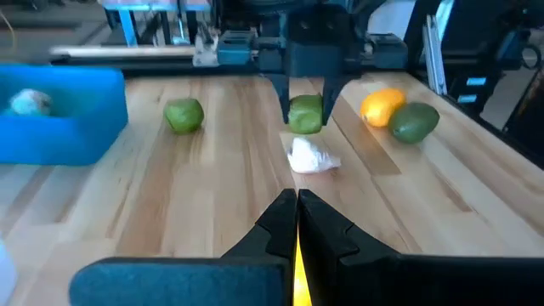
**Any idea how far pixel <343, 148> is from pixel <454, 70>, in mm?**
Close to 425mm.

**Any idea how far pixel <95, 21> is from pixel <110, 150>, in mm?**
Close to 4609mm.

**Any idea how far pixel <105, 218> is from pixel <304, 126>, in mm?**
Close to 222mm.

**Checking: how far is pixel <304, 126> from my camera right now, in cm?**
About 31.6cm.

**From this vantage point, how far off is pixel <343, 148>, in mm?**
358mm or so.

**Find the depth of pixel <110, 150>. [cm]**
Its depth is about 33.6cm.

